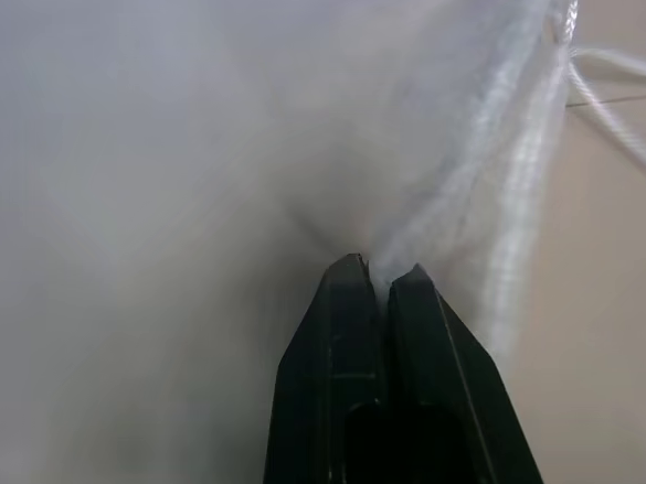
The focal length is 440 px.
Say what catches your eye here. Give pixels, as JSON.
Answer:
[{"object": "drawstring bag", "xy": [197, 144]}]

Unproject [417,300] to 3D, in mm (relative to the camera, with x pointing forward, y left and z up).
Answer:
(70, -15, -9)

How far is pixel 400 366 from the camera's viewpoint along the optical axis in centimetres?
6.2

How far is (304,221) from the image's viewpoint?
0.330 feet

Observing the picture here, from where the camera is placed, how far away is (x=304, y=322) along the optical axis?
0.068 meters

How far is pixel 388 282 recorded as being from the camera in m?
0.078

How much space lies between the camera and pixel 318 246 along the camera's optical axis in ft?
0.320

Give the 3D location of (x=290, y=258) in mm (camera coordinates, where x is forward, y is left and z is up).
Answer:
(97, 7, -4)

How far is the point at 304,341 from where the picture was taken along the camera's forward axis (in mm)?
65

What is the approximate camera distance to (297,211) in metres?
0.102

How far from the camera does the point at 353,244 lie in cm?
9.6
